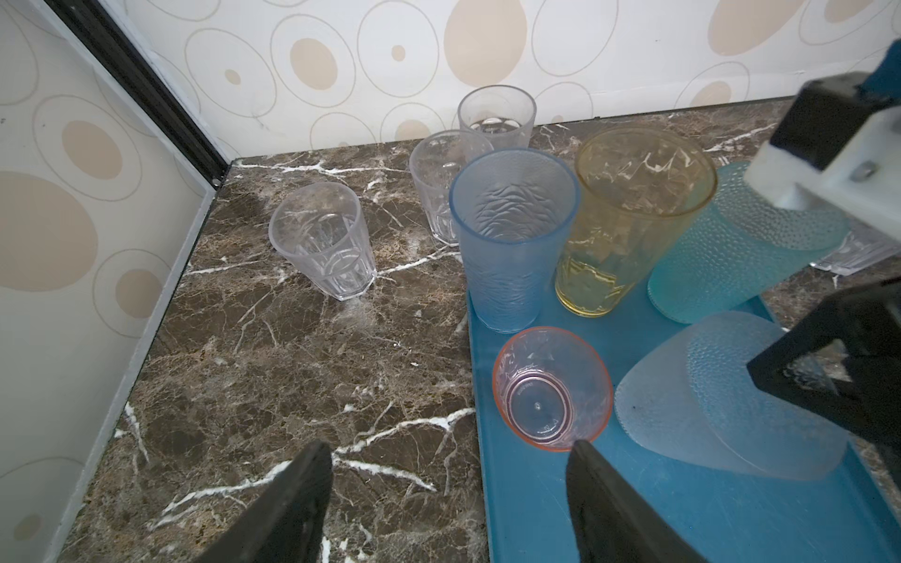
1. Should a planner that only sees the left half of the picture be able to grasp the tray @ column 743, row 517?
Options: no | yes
no
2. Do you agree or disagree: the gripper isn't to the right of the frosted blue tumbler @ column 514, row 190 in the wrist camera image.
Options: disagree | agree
agree
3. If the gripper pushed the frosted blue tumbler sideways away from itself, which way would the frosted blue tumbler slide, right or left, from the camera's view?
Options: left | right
right
